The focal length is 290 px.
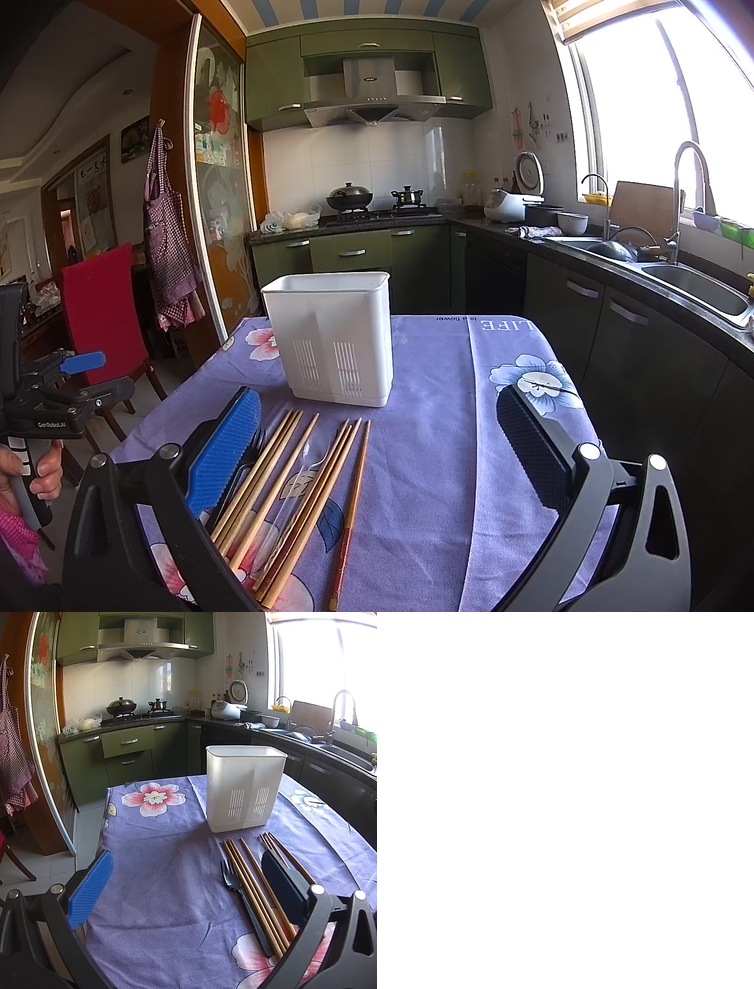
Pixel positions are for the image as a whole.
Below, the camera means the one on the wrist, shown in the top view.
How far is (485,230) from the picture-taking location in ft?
4.078

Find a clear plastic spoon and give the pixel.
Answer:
(301, 476)

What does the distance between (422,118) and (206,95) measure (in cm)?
160.3

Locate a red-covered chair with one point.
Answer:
(102, 311)

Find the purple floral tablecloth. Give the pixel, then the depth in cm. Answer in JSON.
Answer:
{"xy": [425, 448], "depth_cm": 28.6}

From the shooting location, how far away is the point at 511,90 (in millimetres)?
1402

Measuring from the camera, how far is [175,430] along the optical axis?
311 mm

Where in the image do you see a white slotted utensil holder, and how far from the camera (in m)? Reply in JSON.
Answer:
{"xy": [335, 337], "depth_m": 0.320}

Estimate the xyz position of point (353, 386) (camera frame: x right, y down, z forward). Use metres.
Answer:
(-0.026, 0.091, 0.345)

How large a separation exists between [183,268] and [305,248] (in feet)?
2.610

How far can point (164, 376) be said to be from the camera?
173.4 centimetres

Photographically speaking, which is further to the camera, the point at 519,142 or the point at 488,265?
the point at 519,142

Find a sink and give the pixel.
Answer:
(698, 283)

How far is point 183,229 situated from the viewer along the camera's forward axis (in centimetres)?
110.7

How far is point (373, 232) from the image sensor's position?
5.483ft

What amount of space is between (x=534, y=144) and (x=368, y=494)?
6.470 ft

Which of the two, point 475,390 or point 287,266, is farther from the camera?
point 287,266

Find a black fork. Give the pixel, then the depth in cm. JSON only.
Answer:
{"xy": [252, 454], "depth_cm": 28.1}

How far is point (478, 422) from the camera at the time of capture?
1.014ft

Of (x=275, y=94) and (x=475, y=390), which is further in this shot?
(x=275, y=94)

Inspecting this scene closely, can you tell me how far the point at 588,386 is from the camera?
64.8cm

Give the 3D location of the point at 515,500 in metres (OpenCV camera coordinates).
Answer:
(0.130, 0.175, 0.202)

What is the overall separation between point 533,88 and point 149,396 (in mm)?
3200
